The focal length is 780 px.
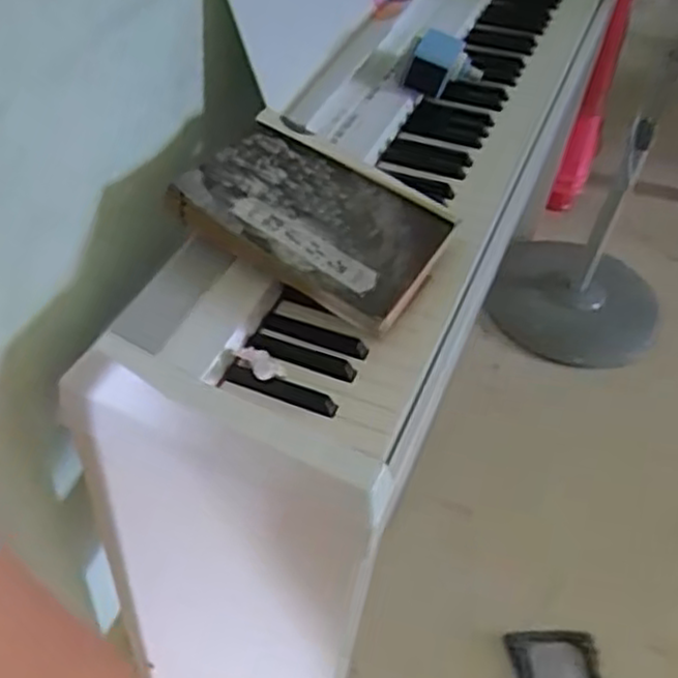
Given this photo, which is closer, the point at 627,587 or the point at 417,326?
the point at 417,326

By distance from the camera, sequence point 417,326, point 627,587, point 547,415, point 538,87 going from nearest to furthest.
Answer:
point 417,326 → point 538,87 → point 627,587 → point 547,415

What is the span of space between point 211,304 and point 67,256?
0.14 metres

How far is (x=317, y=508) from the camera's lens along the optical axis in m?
0.58

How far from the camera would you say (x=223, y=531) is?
2.104ft

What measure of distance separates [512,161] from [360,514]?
1.472 feet

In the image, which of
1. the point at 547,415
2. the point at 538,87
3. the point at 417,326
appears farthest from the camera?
the point at 547,415

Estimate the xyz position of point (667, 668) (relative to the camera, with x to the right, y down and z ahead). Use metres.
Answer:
(0.514, 0.517, 1.285)

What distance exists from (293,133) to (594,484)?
3.204 feet

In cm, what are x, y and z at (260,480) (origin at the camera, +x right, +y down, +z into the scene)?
(-6.0, 10.7, 59.3)

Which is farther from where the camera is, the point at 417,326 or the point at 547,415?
the point at 547,415

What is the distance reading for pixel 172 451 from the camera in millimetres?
612

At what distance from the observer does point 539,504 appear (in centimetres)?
142.5

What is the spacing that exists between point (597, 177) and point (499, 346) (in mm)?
610

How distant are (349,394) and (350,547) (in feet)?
0.39

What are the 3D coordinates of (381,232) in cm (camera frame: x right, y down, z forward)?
(3.7, -9.5, 69.4)

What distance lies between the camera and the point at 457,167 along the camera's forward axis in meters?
0.85

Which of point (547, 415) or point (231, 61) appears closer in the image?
point (231, 61)

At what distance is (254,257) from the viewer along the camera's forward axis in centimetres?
66.4

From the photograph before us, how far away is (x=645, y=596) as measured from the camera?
4.412 ft

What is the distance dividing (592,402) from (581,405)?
2.5cm

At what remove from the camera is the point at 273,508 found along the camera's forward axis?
60.0 centimetres

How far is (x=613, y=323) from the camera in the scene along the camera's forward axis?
5.400ft
